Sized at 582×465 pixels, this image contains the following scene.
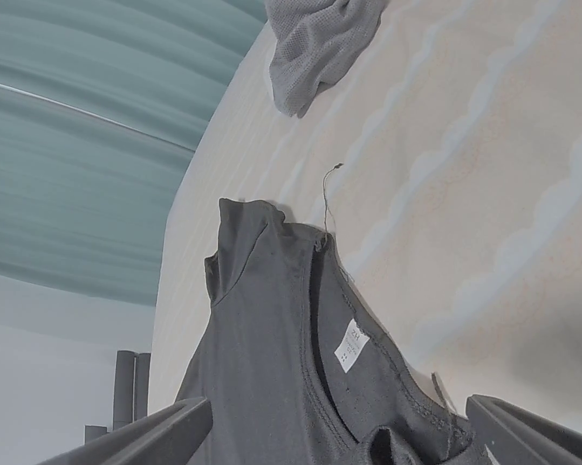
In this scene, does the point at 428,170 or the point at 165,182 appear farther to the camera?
the point at 165,182

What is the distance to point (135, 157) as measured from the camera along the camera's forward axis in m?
1.498

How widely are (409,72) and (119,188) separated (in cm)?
181.9

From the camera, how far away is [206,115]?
142.1cm

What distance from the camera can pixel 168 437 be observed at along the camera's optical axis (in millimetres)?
62

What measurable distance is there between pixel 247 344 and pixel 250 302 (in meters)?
0.047

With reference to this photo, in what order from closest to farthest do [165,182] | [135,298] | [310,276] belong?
[310,276] → [165,182] → [135,298]

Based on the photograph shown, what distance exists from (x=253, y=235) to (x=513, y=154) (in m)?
0.289

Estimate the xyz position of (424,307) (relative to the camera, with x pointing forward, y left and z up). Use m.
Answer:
(0.136, -0.072, -0.040)

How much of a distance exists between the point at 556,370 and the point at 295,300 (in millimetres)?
191

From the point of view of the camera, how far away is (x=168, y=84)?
127.9cm

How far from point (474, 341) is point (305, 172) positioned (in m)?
0.230

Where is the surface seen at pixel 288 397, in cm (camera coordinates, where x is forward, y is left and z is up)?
(20.6, 0.5, -13.5)

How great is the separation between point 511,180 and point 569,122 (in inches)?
1.69

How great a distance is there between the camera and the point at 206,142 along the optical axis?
110.8cm

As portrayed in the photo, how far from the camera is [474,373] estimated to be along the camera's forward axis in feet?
0.332

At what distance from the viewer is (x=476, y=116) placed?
0.140 metres

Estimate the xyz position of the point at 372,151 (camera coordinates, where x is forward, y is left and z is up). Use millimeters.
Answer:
(212, -63, 65)

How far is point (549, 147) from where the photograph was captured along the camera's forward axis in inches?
3.87

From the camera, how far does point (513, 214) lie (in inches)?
4.28

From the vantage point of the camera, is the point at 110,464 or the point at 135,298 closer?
the point at 110,464

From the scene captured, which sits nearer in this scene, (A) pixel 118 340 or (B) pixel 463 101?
(B) pixel 463 101

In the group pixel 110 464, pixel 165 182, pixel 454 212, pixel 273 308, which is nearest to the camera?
pixel 110 464
